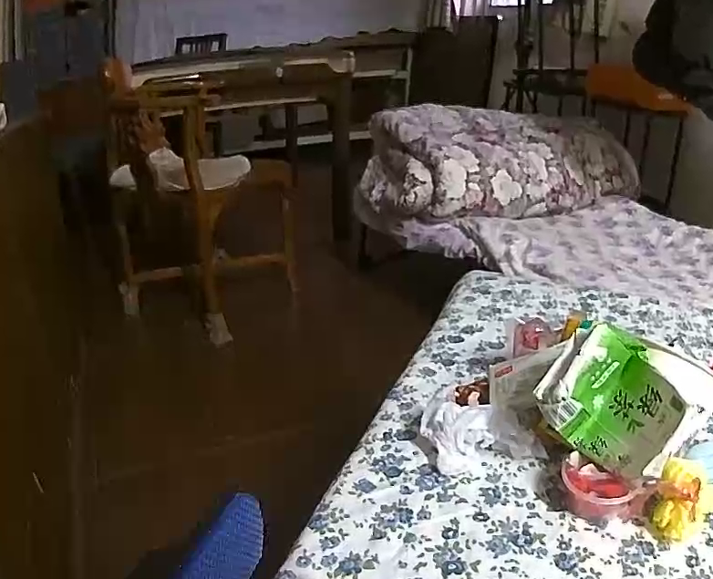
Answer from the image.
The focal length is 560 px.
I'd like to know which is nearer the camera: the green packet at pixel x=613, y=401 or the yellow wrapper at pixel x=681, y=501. In this photo, of the green packet at pixel x=613, y=401 and the yellow wrapper at pixel x=681, y=501, the one closer to the camera is the yellow wrapper.
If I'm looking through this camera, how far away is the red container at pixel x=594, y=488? The estimated depth of the red container at pixel x=594, y=488 from the camera is 12.9 inches.
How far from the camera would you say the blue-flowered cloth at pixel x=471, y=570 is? The blue-flowered cloth at pixel x=471, y=570 lies at roughly 12.1 inches from the camera.
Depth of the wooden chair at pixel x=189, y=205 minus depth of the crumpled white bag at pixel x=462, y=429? With the crumpled white bag at pixel x=462, y=429 set to zero depth, the wooden chair at pixel x=189, y=205 sits at 40.0 inches.
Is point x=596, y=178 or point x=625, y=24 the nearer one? Looking at point x=596, y=178 and point x=625, y=24, the camera sits closer to point x=596, y=178.
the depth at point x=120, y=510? Relative to the camera, point x=120, y=510 sits at a depth of 39.4 inches.
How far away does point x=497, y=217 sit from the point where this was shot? Point x=497, y=217 sits 58.4 inches from the camera.
